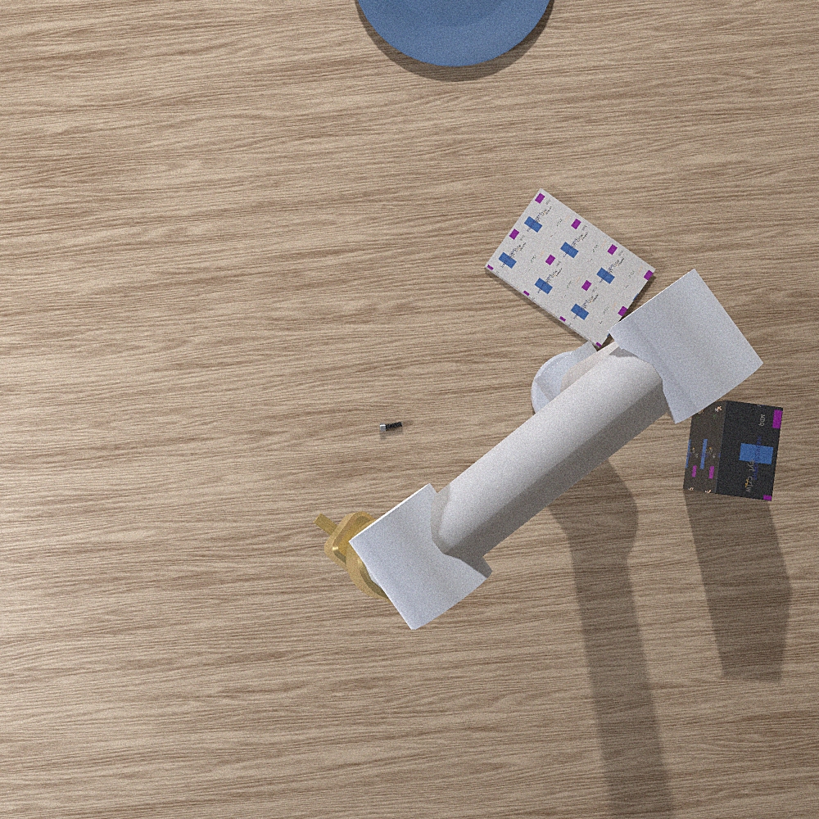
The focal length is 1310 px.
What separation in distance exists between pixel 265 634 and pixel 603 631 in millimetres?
422

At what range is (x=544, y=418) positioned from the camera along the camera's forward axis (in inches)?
39.02

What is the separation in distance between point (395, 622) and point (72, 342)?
1.766 feet

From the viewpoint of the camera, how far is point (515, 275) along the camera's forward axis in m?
1.640

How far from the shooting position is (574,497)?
1639 millimetres

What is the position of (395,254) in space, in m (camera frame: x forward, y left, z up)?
(1.652, 0.017, 0.196)

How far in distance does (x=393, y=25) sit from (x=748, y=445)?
26.91 inches

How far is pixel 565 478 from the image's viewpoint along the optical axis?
989mm

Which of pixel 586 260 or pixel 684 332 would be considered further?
pixel 586 260

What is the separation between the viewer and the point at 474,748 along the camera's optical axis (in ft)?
5.351

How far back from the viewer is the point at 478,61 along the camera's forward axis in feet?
5.384

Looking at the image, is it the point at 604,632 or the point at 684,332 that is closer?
the point at 684,332

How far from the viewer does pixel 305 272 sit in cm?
165.3

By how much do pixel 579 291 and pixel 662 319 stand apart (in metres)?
0.702

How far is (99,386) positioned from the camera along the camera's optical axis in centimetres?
165.2

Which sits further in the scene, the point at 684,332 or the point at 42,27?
the point at 42,27

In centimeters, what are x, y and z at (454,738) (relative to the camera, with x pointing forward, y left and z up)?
(163.2, -5.7, -41.0)

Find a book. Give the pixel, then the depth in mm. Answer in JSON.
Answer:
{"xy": [569, 268], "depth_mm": 1639}
